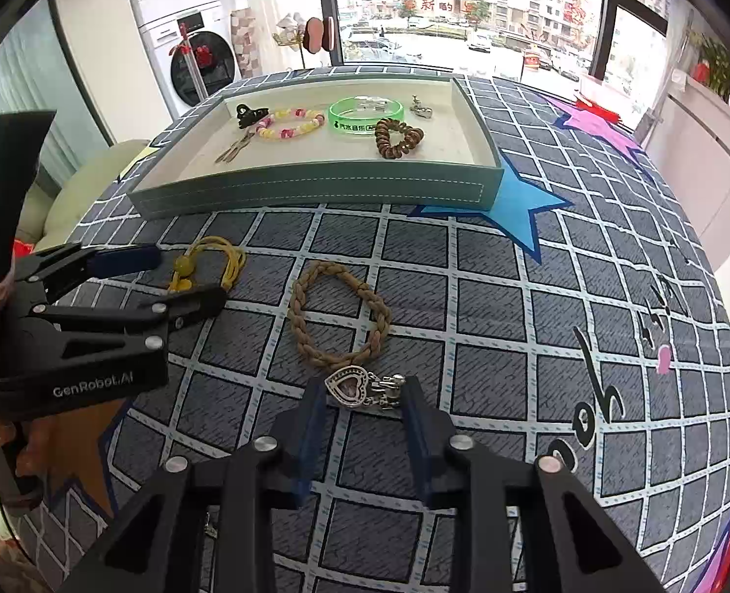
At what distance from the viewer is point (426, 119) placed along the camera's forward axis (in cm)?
26.2

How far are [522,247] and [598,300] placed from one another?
6.0cm

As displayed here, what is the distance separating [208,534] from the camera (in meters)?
0.090

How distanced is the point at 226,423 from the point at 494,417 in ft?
0.403

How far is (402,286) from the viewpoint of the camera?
156 millimetres

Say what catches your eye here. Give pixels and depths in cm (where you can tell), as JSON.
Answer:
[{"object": "washing machine", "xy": [201, 58]}, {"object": "silver heart charm", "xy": [363, 391], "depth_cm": 12.5}, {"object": "brown braided bracelet", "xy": [340, 315]}]

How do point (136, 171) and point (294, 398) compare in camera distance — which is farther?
point (136, 171)

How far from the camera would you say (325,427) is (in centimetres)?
12.0

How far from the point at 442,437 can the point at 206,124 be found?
0.379m

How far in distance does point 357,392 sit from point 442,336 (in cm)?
4.8

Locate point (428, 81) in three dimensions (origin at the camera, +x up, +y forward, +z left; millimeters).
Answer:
(245, 274, -72)

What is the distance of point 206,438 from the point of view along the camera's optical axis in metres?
0.117

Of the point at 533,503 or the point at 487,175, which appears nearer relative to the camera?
the point at 533,503

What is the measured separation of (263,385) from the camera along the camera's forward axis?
131mm

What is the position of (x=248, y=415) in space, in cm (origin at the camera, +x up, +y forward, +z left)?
(-5.4, 12.4, 5.4)

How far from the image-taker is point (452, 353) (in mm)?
135

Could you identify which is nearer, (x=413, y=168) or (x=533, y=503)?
(x=533, y=503)

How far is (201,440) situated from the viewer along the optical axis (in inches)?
4.59
